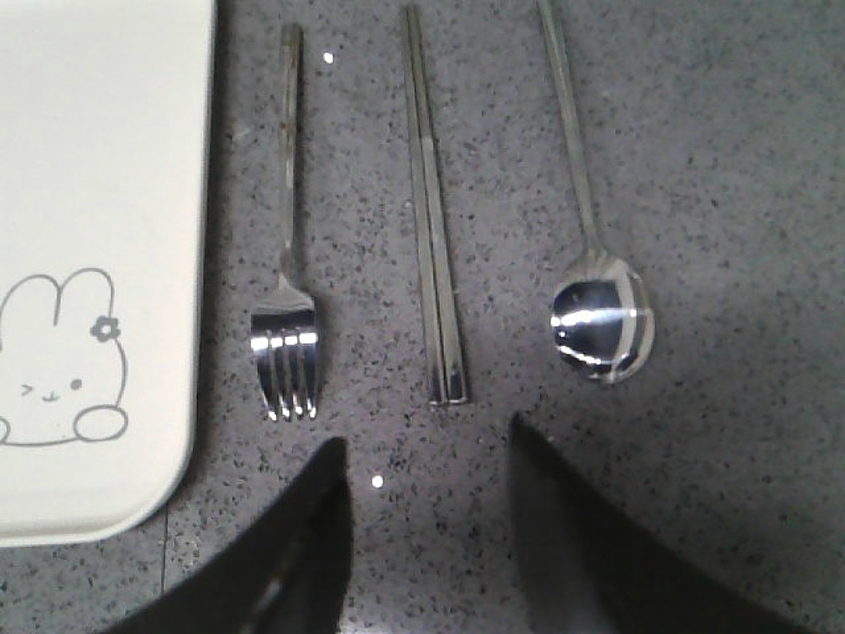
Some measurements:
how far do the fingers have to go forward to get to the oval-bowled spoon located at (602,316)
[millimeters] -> 127 millimeters
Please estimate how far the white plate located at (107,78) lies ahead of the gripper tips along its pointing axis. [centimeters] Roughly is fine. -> 22 centimeters
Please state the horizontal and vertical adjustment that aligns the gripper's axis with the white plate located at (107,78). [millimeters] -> 147 millimeters left and 61 millimeters up
